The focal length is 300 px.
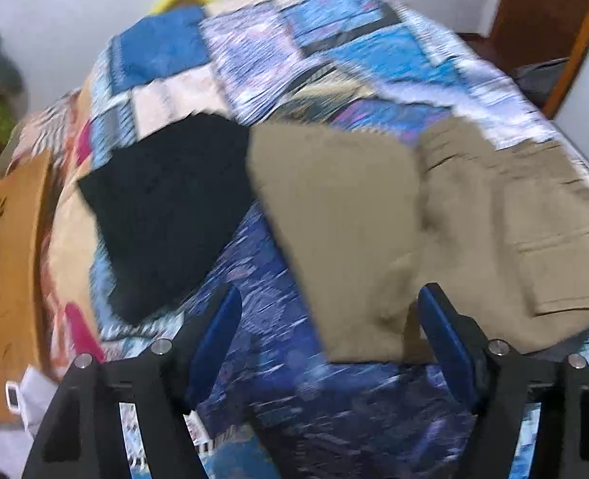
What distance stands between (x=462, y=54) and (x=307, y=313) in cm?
54.0

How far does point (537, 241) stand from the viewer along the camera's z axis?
13.6cm

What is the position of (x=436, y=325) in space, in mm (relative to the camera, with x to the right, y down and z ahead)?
(48, 31, 89)

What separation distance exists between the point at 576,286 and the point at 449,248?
9.0 cm

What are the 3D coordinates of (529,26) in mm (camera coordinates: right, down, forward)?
(1589, -1450, 1124)

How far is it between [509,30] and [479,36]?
0.32 m

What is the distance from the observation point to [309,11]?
1.572 ft

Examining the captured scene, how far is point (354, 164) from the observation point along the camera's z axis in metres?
0.20

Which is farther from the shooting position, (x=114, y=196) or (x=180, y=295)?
(x=114, y=196)

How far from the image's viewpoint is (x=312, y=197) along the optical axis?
18.4 centimetres

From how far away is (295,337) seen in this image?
0.542ft

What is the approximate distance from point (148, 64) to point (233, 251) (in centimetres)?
44.7

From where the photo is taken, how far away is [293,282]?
191 millimetres

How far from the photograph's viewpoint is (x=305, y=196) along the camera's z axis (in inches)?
7.29

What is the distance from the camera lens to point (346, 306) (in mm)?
147

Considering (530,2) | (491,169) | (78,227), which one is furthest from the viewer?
(530,2)

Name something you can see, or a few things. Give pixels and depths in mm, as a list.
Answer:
- black garment (169, 210): 326 mm
- pants (423, 239): 157 mm

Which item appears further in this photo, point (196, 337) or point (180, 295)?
point (180, 295)
